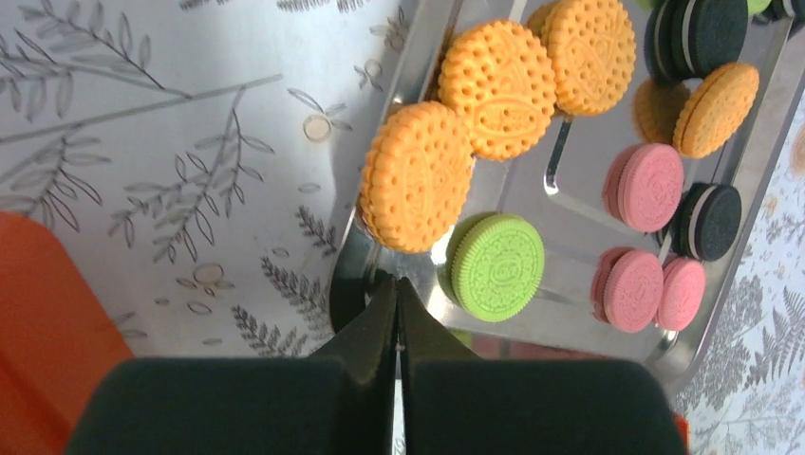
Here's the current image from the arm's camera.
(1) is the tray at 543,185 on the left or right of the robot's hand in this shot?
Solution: Right
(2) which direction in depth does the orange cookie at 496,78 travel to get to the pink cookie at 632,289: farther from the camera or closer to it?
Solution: Farther
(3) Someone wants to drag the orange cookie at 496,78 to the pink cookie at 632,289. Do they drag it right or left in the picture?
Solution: Right
